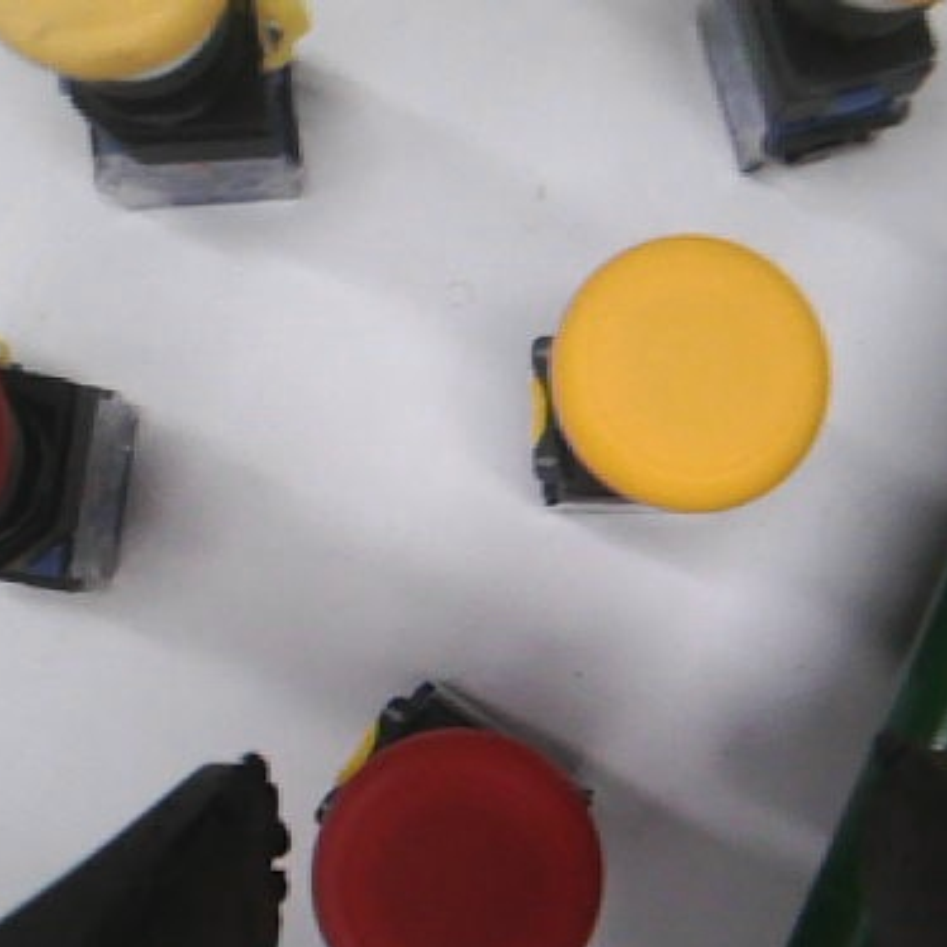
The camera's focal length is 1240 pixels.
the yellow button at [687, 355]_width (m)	0.038
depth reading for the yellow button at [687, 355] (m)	0.168
